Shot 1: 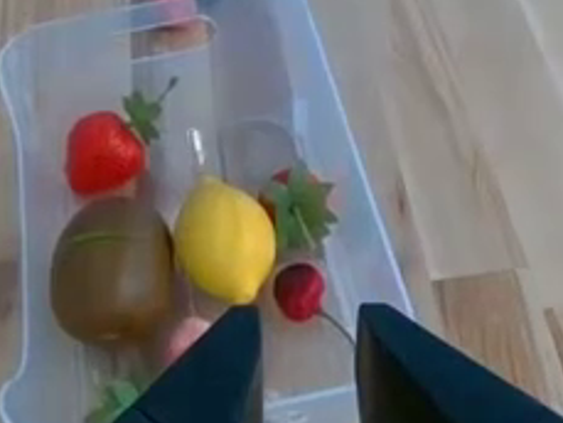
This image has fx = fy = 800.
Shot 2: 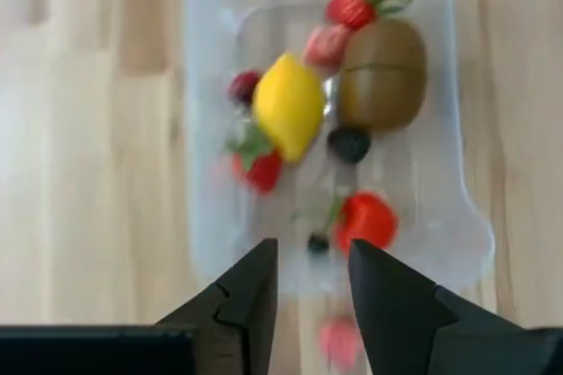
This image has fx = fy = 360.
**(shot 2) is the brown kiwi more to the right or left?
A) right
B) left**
A

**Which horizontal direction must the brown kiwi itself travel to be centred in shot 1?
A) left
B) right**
B

